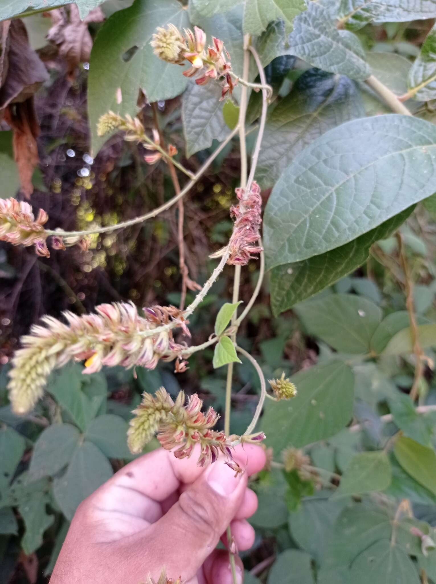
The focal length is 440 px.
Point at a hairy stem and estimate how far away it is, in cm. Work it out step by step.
Position in the image: (157, 210)
Edge pixels: (47, 234), (238, 131)
Span in pixels = sqrt((238 - 47)**2 + (234 - 131)**2) = 217 px
Real span ~ 10.3 cm
Distance = focal length * real span / span in pixels = 440 * 10.3 / 217 = 20.9 cm
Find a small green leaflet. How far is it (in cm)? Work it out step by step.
Position in the image: (365, 475)
Edge pixels: (331, 497), (388, 460)
Span in pixels = sqrt((388 - 331)**2 + (497 - 460)**2) = 68 px
Real span ~ 4.4 cm
Distance = focal length * real span / span in pixels = 440 * 4.4 / 68 = 28.5 cm
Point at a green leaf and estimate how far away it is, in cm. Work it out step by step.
Position in the image: (325, 267)
Edge pixels: (271, 299), (413, 207)
Span in pixels = sqrt((413 - 271)**2 + (299 - 207)**2) = 169 px
Real span ~ 8.9 cm
Distance = focal length * real span / span in pixels = 440 * 8.9 / 169 = 23.2 cm
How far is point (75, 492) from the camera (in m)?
0.314
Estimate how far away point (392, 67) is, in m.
0.270
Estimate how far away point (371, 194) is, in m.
0.200
